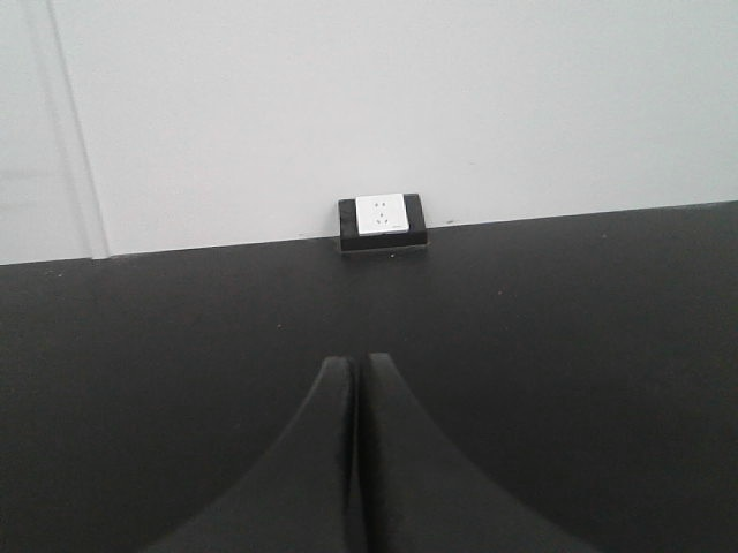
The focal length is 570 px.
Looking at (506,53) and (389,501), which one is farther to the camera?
(506,53)

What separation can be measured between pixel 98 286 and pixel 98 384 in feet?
1.012

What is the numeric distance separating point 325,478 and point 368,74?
3.013ft

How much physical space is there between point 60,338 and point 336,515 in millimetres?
764

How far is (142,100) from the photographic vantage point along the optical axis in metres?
0.937

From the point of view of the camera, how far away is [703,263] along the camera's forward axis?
0.779 meters

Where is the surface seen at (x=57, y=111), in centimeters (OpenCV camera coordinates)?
(-48.6, -23.0, 93.2)

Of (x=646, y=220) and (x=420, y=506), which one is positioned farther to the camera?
(x=646, y=220)

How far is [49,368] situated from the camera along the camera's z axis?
2.155 ft

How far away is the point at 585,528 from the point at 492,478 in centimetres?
7.2

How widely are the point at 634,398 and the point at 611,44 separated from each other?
64.7 cm

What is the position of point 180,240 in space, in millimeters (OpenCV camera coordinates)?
(-314, -21, 1022)

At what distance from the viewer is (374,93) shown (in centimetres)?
94.4

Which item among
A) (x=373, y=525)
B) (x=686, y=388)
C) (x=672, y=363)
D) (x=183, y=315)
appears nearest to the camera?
(x=373, y=525)

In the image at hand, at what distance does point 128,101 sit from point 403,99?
0.452m

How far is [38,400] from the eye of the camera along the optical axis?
593mm

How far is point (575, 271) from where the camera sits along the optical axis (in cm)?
78.9

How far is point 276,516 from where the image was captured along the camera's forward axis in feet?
0.209

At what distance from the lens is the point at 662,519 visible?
0.389 m

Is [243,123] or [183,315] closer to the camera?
[183,315]

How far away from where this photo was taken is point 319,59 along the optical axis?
3.025 ft

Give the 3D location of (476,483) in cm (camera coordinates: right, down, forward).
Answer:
(1.5, 2.9, 7.2)

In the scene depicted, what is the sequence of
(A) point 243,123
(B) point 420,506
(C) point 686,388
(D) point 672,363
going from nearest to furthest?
1. (B) point 420,506
2. (C) point 686,388
3. (D) point 672,363
4. (A) point 243,123
